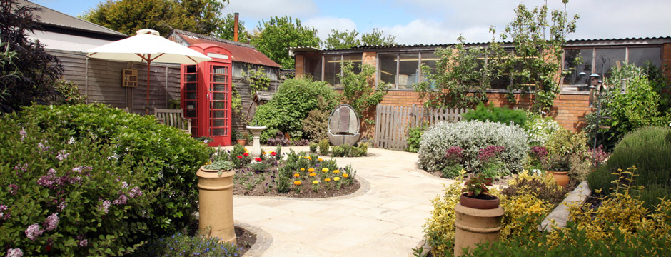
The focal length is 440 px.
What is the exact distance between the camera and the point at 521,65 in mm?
13102

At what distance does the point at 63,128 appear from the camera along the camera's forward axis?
346cm

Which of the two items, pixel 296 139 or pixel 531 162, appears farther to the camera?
pixel 296 139

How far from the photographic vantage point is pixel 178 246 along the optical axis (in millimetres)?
3430

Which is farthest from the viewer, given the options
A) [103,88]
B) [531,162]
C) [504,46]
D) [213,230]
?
[504,46]

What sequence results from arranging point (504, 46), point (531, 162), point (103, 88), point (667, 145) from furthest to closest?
point (504, 46)
point (103, 88)
point (531, 162)
point (667, 145)

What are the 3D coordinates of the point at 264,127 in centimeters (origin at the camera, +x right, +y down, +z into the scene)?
(-180, -3, 1120)

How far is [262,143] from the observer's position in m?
13.9

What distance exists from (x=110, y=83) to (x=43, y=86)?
605 cm

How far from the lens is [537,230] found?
123 inches

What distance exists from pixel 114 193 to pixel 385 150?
11.2 m

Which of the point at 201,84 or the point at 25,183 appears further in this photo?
the point at 201,84

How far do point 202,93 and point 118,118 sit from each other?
8755 mm

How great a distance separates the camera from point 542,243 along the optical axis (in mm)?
2236

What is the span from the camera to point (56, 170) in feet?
8.24

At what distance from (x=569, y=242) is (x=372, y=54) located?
13384 millimetres

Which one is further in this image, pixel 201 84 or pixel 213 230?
pixel 201 84

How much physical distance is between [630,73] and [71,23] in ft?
57.0

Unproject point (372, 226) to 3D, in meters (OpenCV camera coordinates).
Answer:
(0.39, 1.05, 4.75)

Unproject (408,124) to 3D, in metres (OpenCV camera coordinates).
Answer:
(2.28, -0.12, 13.80)

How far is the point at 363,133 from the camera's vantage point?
15328 mm

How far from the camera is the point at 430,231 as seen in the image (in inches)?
141

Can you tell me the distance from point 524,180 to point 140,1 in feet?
89.5
